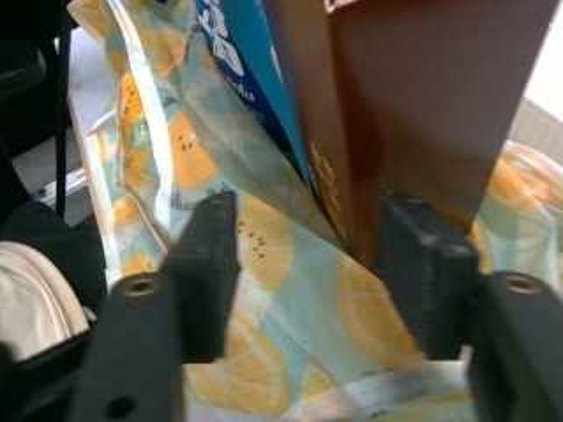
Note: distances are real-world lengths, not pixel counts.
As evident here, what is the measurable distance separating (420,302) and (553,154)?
8.35 inches

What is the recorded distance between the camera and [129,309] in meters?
0.063

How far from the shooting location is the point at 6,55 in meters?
0.391

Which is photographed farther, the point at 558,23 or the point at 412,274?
the point at 558,23

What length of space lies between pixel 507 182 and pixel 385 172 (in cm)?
9.1

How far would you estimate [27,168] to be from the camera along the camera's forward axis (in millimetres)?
1369

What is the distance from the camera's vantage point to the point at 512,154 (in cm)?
19.7

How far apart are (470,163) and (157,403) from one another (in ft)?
0.405

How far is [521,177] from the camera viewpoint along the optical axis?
0.614ft

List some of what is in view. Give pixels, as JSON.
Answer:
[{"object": "brown box", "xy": [426, 96]}]

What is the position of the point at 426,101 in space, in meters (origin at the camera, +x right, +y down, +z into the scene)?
(0.039, -0.030, 0.103)

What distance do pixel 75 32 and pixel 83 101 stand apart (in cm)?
16.5

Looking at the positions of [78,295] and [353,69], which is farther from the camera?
[78,295]

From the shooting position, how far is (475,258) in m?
0.070

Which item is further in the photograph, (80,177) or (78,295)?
(80,177)

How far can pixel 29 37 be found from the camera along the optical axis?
17.87 inches

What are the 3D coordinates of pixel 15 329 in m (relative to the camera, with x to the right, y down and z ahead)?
(-0.175, 0.078, 0.254)

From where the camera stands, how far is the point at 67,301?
28.9 cm
